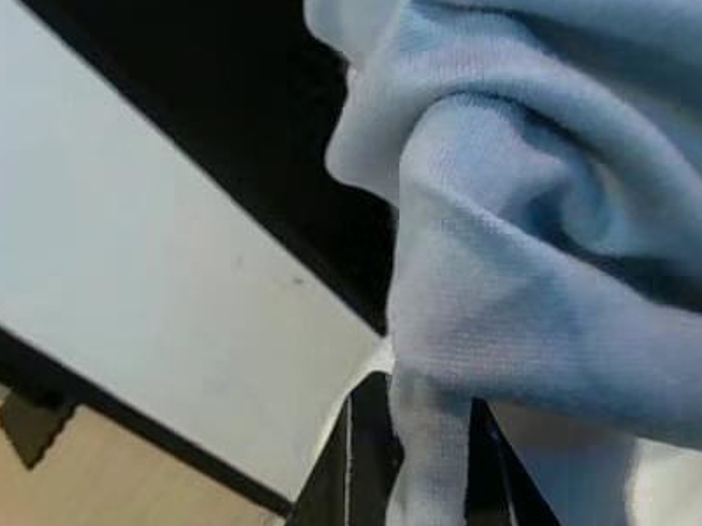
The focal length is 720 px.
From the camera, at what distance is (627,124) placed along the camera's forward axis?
0.276 ft

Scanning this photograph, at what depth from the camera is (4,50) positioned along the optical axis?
0.892 metres

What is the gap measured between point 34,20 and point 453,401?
982mm

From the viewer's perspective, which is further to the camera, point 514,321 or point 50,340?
point 50,340

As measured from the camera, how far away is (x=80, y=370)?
3.137 ft

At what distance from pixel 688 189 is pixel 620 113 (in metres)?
0.012

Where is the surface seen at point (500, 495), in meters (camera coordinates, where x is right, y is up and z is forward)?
(0.017, -0.026, 0.078)

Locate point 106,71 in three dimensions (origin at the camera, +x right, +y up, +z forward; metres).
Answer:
(-0.322, 0.252, 0.955)

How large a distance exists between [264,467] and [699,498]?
73.8 cm

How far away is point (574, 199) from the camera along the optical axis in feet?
0.272

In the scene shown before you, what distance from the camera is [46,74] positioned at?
0.918 metres

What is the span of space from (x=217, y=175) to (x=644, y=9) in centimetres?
99.4

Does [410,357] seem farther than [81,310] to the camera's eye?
No

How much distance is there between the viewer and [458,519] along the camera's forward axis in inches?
2.87

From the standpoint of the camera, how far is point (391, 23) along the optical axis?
0.330ft

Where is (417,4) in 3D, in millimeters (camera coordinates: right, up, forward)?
(9, 34, 97)

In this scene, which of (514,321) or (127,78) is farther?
(127,78)

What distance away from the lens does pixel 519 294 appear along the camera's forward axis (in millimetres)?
71

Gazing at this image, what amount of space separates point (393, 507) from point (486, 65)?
1.97 inches

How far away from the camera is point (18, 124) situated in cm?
90.4
